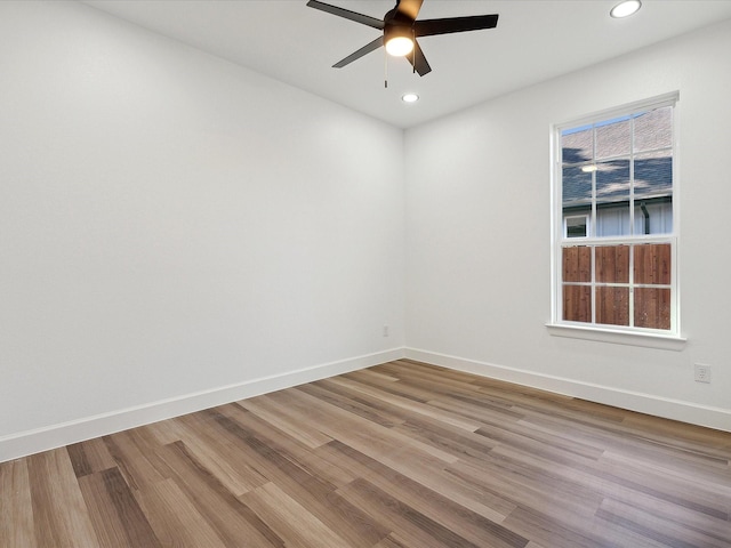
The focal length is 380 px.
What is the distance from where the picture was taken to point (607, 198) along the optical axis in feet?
10.7

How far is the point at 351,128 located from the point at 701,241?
3288 mm

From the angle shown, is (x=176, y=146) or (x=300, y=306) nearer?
(x=176, y=146)

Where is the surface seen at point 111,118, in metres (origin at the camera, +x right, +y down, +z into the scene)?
(-1.79, -1.10, 2.65)

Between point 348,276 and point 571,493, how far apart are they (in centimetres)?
280

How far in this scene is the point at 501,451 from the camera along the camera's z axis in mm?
2369

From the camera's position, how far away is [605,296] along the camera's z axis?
130 inches

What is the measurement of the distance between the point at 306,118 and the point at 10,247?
258 centimetres

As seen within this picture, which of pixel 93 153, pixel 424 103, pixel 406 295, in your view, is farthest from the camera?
pixel 406 295

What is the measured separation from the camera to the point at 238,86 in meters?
3.28

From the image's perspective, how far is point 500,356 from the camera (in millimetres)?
3869

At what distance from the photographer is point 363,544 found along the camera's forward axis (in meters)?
1.58

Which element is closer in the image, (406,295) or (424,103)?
(424,103)

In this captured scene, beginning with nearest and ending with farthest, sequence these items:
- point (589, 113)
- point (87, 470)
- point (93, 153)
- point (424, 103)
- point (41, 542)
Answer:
point (41, 542)
point (87, 470)
point (93, 153)
point (589, 113)
point (424, 103)

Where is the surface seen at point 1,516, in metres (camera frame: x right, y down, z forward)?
(-1.71, 1.14, 1.77)

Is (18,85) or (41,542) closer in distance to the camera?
(41,542)

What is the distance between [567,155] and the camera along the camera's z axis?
353cm

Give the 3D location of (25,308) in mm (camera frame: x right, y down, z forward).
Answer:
(-2124, 218, 2354)

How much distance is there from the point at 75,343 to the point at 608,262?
4.16m

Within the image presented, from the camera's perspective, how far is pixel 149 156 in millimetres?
2814

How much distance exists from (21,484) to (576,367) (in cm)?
398

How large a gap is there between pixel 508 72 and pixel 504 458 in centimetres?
313

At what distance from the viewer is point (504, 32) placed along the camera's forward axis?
277cm
